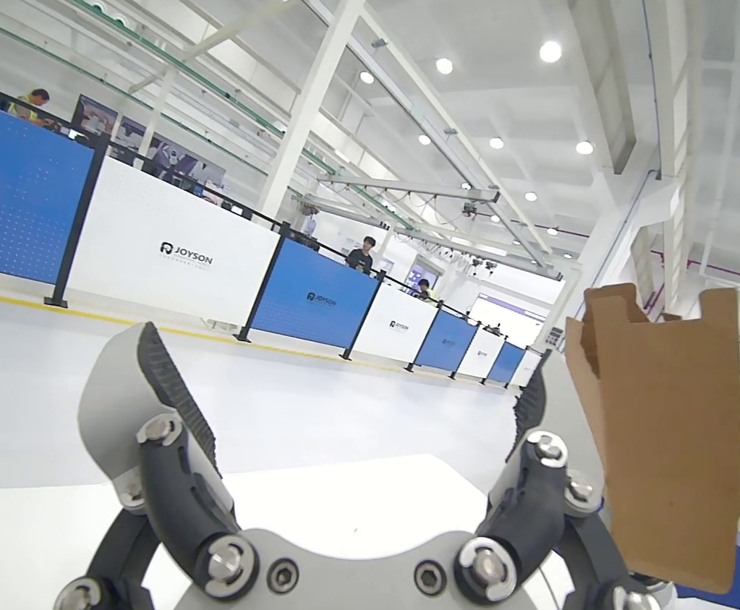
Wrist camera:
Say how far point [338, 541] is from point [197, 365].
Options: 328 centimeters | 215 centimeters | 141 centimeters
215 centimeters
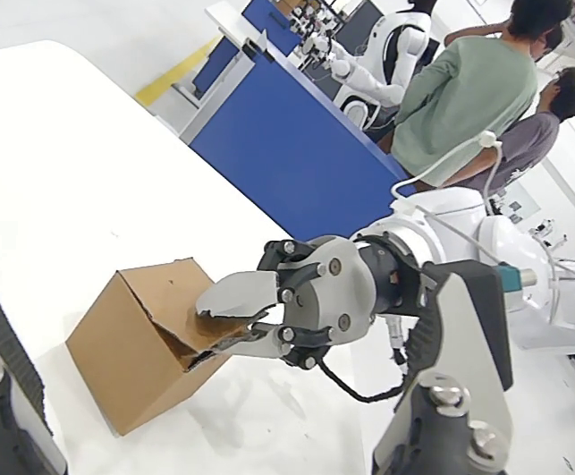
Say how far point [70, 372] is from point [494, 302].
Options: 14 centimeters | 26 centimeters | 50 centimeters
26 centimeters
